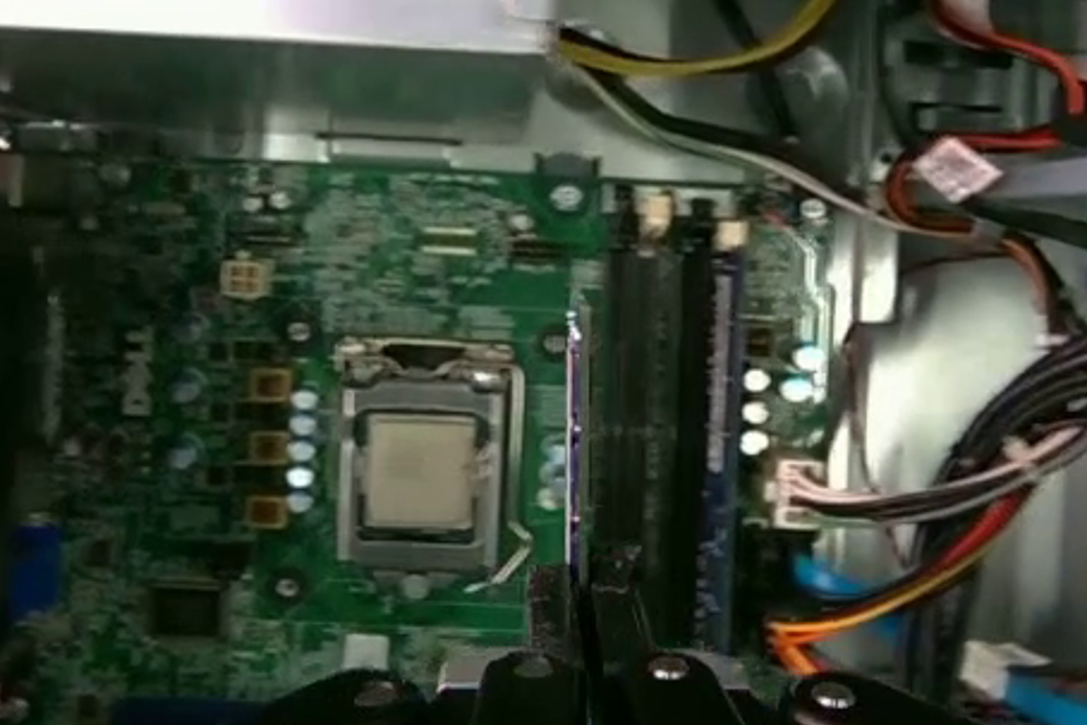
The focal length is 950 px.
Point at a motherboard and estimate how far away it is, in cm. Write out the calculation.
Location: (343, 386)
Opposite edges: (49, 444), (763, 460)
Apparent size = sqrt((763 - 49)**2 + (460 - 444)**2) = 714 px
Physical size ~ 20.6 cm
Depth = focal length * physical size / apparent size = 950 * 20.6 / 714 = 27.4 cm
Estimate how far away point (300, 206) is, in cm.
27.7
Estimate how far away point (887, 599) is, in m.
0.233
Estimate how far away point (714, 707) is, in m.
0.098
